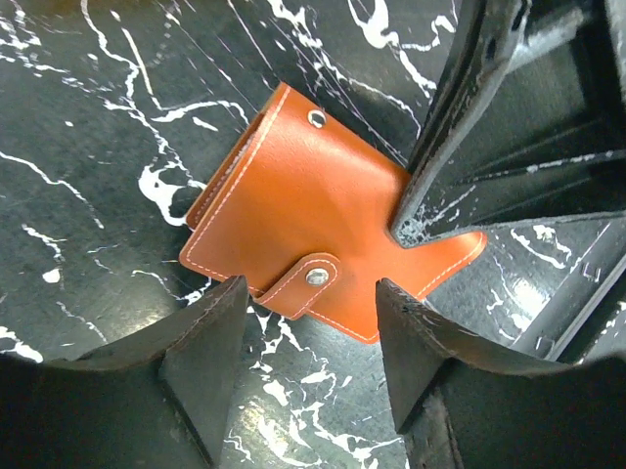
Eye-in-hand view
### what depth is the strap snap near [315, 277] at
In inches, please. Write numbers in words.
six inches

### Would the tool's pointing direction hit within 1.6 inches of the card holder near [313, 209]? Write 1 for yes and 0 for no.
1

